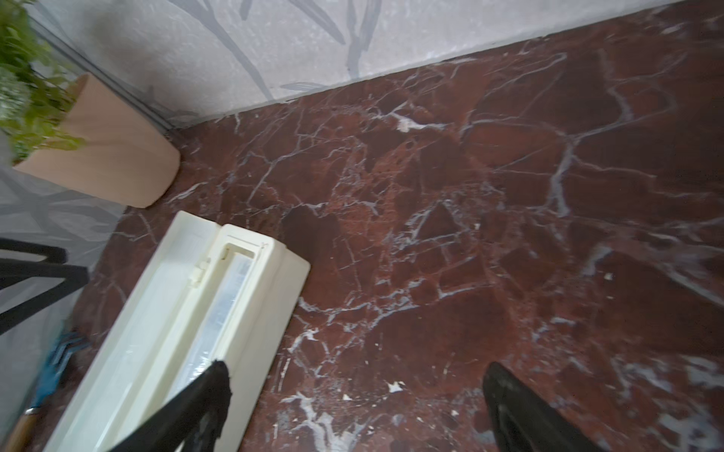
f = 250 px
gripper pushed 30 centimeters where it points... still short of the translucent plastic wrap roll at (x=215, y=317)? Answer: no
sideways move needed to align with the translucent plastic wrap roll at (x=215, y=317)? (Unit: cm) Answer: 16.2 centimeters to the left
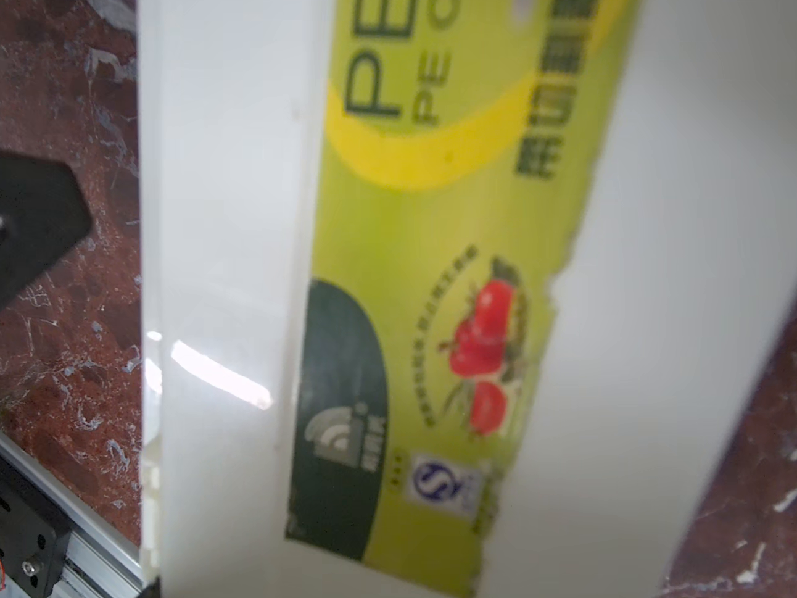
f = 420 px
sideways move needed to align with the yellow-green label at (x=474, y=72)? (Unit: cm) Answer: 0.9 centimeters to the right
